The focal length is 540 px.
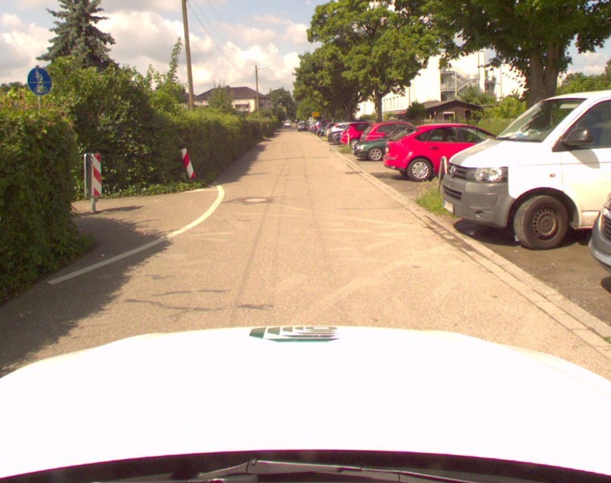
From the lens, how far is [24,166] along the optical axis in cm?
509

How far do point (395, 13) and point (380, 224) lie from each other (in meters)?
21.4

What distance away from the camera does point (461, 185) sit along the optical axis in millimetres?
6975

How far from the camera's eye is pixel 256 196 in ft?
37.7

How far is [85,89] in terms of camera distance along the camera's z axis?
1106 cm

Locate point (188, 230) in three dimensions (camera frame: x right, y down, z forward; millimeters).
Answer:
(-1712, -173, 7931)

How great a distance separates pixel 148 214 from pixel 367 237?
408cm

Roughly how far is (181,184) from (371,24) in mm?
17927

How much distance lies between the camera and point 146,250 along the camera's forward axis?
22.5 ft

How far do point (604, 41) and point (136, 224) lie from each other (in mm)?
9190

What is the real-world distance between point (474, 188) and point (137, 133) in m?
7.94

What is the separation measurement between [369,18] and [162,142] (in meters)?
14.1

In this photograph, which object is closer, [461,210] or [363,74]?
[461,210]

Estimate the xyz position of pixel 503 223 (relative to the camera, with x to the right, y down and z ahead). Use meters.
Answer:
(2.51, -0.25, 7.03)

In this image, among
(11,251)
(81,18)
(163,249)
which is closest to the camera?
(11,251)

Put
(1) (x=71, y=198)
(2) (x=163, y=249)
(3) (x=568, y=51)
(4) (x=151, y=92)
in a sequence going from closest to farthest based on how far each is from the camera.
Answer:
1. (1) (x=71, y=198)
2. (2) (x=163, y=249)
3. (3) (x=568, y=51)
4. (4) (x=151, y=92)

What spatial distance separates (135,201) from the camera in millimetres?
10799

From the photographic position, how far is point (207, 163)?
15.4m

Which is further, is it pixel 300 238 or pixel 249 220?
pixel 249 220

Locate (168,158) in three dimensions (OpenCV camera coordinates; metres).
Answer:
(-3.29, -1.94, 12.64)

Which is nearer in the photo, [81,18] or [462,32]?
[462,32]

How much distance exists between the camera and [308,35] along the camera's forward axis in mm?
25756

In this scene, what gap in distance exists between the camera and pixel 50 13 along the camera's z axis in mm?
39415
